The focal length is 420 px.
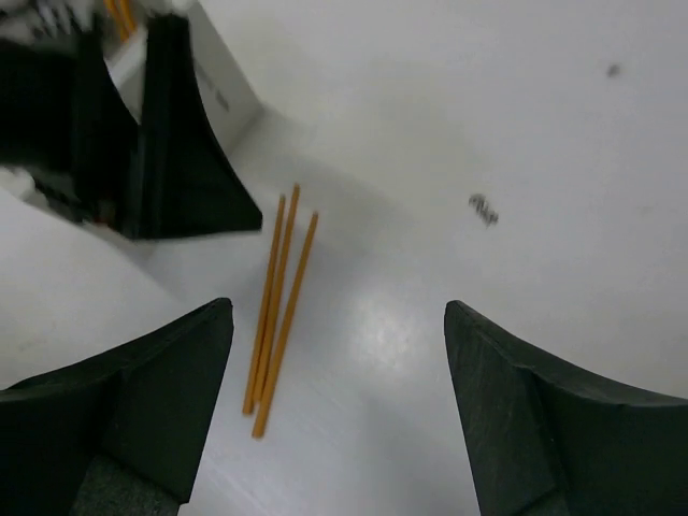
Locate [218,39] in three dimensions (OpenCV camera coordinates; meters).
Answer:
(-0.106, -0.170, 0.330)

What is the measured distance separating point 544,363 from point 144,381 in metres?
0.08

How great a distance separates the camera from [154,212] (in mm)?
188

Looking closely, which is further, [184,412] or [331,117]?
[331,117]

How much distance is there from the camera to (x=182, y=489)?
0.347 feet

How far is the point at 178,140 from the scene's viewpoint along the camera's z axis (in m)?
0.20

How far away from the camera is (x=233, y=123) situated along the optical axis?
1.310 ft

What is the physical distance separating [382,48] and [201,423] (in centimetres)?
39.3

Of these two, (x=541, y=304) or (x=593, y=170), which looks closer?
(x=541, y=304)

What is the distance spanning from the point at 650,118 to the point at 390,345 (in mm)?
275

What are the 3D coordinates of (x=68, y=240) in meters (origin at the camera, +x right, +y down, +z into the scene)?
(-0.284, -0.015, 0.416)

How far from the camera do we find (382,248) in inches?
13.58

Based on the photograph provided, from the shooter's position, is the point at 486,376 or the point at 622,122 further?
the point at 622,122

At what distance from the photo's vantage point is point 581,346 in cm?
29.2

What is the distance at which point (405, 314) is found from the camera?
1.063 feet

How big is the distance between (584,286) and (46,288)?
0.47 meters

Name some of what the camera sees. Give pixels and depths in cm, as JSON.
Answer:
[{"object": "white caddy", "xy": [210, 75], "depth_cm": 34.7}]

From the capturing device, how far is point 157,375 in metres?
0.09
